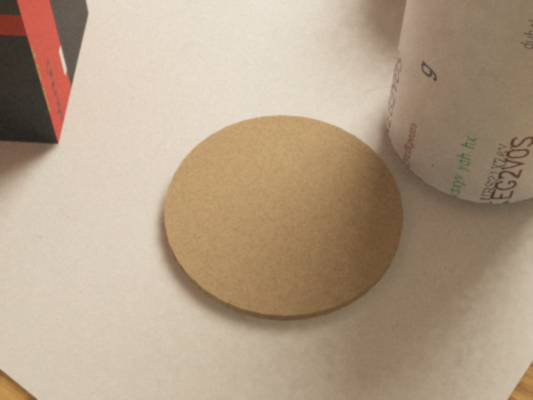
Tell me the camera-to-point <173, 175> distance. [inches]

13.8 inches

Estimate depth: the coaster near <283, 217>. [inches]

13.4 inches

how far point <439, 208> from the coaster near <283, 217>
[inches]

2.3 inches

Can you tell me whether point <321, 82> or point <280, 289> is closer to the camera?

point <280, 289>

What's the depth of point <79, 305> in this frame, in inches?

12.7 inches

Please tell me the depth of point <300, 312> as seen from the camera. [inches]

12.5 inches

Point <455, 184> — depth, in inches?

13.3 inches

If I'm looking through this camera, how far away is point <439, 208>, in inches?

13.7 inches

